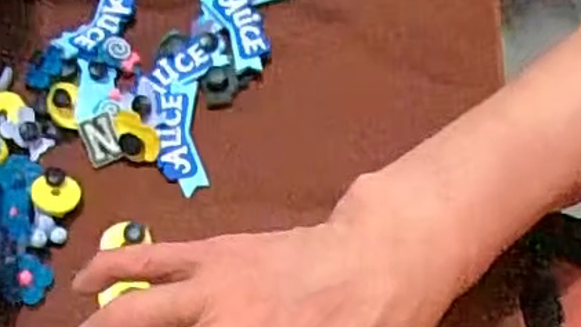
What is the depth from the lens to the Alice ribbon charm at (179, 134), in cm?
41.9
